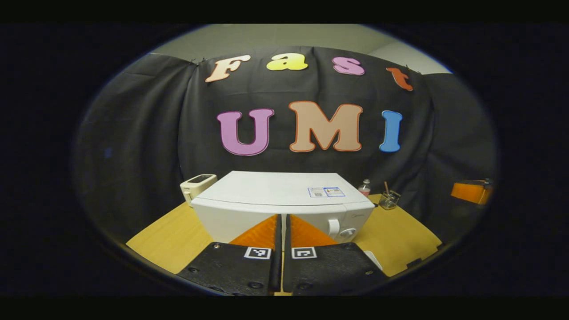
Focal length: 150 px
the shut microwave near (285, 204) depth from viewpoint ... 28.1 cm.
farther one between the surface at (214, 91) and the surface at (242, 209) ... The surface at (214, 91).
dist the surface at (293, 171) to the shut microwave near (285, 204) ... 43.4 cm.
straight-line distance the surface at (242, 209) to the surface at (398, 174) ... 89.7 cm.
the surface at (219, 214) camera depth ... 25.6 cm.
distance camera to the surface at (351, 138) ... 65.1 cm.
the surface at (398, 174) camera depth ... 66.1 cm.
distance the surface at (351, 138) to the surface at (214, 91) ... 82.9 cm.
